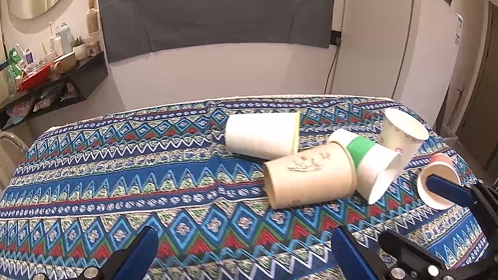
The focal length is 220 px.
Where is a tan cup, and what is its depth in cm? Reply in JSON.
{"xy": [318, 174], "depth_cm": 20.1}
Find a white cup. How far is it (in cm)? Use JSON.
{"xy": [266, 136], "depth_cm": 25.3}
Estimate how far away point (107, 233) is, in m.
0.198
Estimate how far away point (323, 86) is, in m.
1.164
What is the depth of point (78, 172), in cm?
26.3
